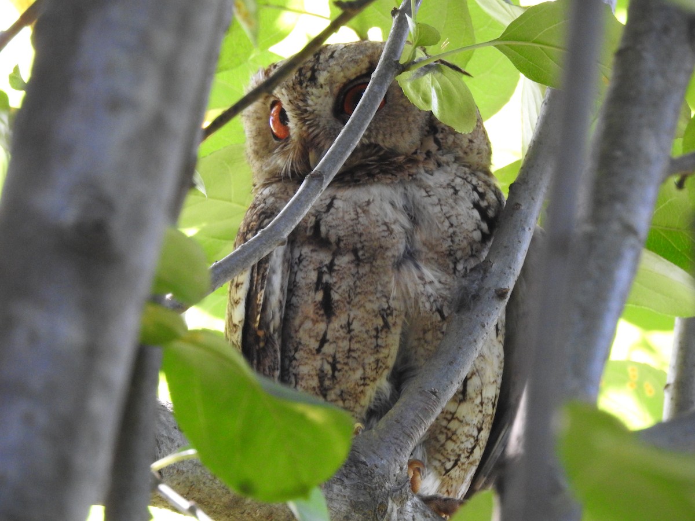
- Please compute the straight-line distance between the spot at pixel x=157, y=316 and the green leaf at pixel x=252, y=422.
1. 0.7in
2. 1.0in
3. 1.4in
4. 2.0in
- 4
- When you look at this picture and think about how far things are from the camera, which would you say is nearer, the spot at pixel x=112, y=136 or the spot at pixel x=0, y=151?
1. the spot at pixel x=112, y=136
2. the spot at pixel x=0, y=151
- 1
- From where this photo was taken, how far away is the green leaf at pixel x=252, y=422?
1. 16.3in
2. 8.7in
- 1
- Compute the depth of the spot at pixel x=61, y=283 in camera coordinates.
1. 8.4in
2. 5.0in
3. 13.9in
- 3
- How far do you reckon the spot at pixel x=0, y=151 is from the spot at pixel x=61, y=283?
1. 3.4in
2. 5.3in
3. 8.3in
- 2
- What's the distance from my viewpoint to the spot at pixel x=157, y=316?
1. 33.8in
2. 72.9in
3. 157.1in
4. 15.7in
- 4
